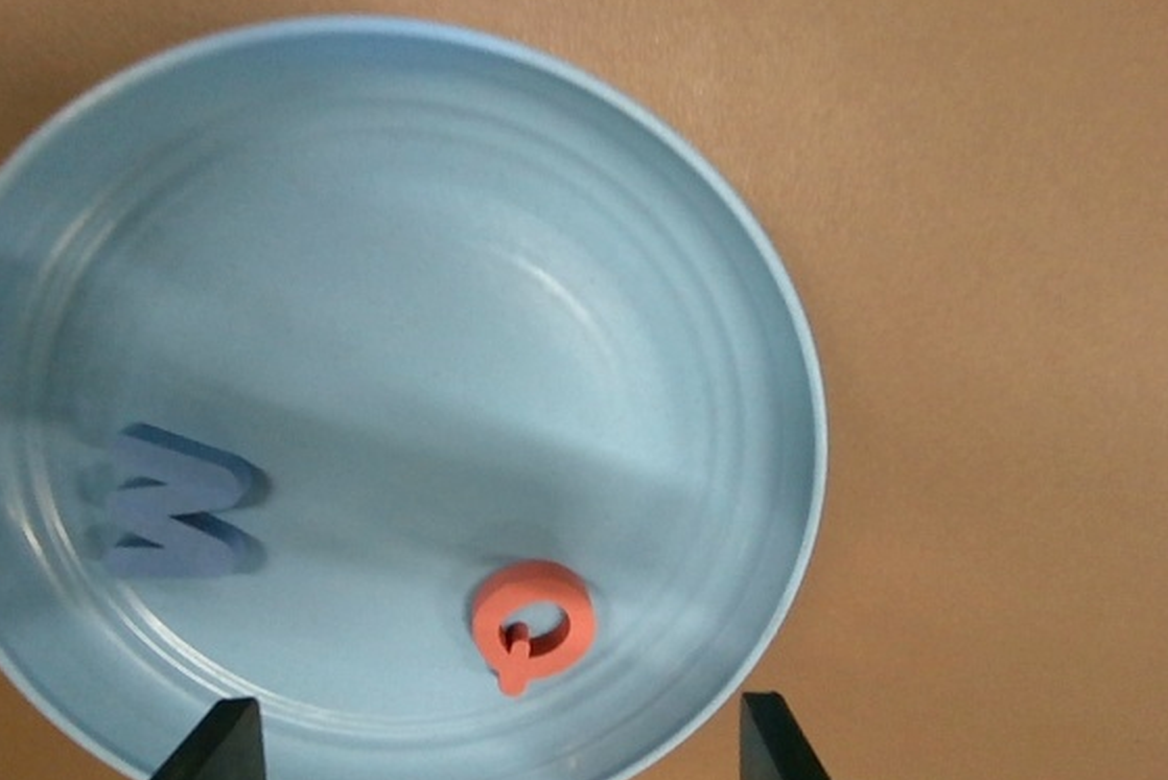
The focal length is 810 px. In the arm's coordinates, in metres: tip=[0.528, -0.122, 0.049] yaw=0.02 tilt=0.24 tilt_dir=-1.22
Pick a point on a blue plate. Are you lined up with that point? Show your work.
Blue plate: at (395, 262)
Going straight down, the gripper lands at: (497, 590)
Gap right in the image: about -0.020 m
Gap up in the image: about 0.082 m
Image right, in the arm's axes = (cos(yaw), sin(yaw)) = (cos(0.02), sin(0.02)) = (1.000, 0.020)
Image up, in the arm's axes = (-sin(yaw), cos(yaw)) = (-0.020, 1.000)
Move = gap right * image right + gap up * image up = -0.020 * (1.000, 0.020) + 0.082 * (-0.020, 1.000) = (-0.022, 0.082) m
Target = tip + move = (0.528, -0.122) + (-0.022, 0.082) = (0.506, -0.040) m
Distance to move = sqrt((-0.022)^2 + 0.082^2) = 0.085 m
Lined up (within 0.02 m)? 0.085 >= 0.02, so no
